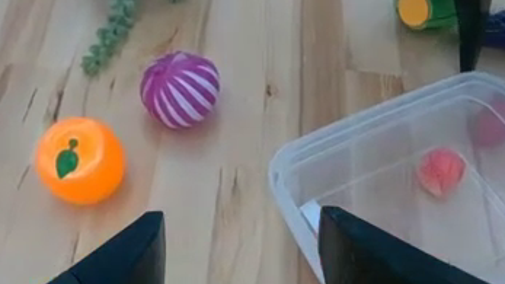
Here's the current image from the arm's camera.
**Could a parallel gripper set to 100 millimetres close around the toy orange near (x=80, y=152)? Write 1 for yes and 0 for no.**
1

**Do you know how wide the striped ball is?**
52 millimetres.

**How far is the toy orange near (x=80, y=152) from me, looking through this camera?**
275 millimetres.

